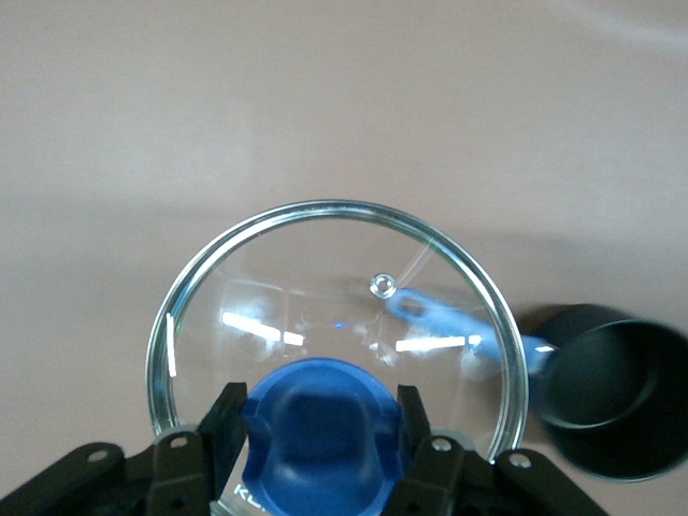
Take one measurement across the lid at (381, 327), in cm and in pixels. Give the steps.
Physical size: about 16.6 cm
Edge pixels: (160, 310), (519, 338)
Apparent size = sqrt((519 - 160)^2 + (338 - 310)^2) = 360 px
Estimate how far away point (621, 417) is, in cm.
47.8
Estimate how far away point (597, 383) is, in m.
0.472
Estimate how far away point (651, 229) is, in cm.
45.7
